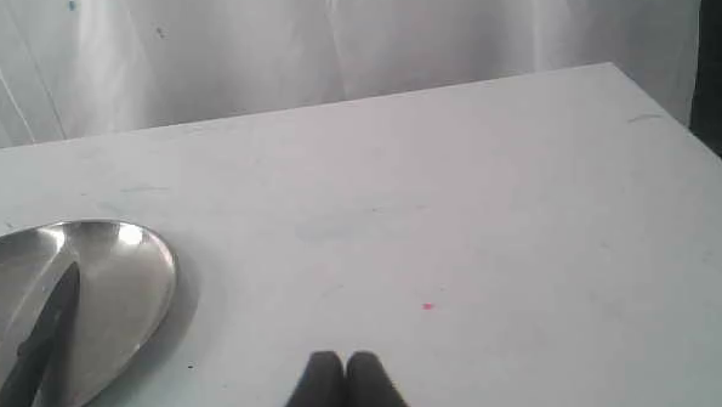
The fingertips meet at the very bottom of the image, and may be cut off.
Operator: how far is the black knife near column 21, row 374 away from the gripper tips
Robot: about 33.0 centimeters
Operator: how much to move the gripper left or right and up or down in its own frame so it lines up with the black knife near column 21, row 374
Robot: left: 19.4 centimeters, down: 14.2 centimeters
